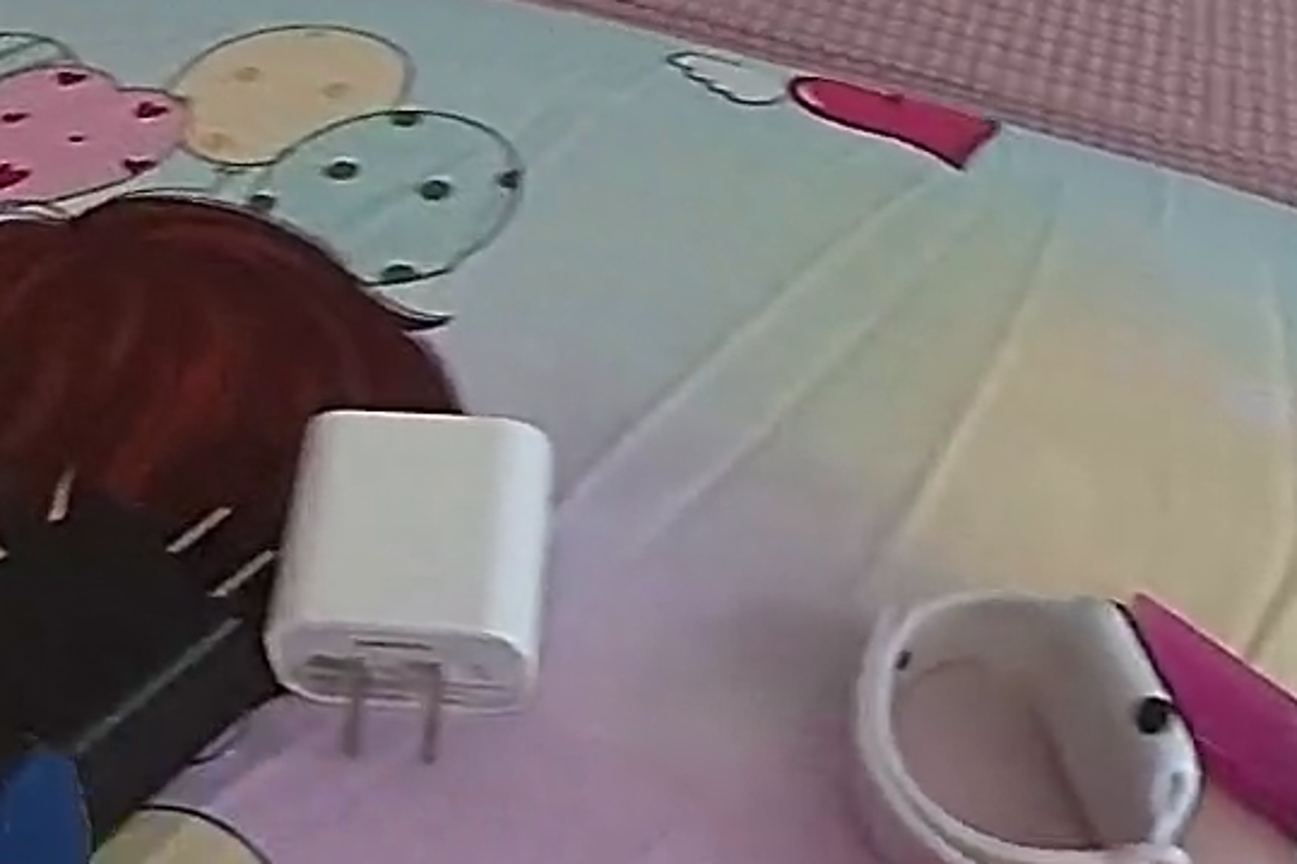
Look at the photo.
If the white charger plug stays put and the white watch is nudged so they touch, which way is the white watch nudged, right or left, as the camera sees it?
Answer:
left
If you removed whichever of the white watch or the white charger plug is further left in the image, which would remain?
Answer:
the white watch
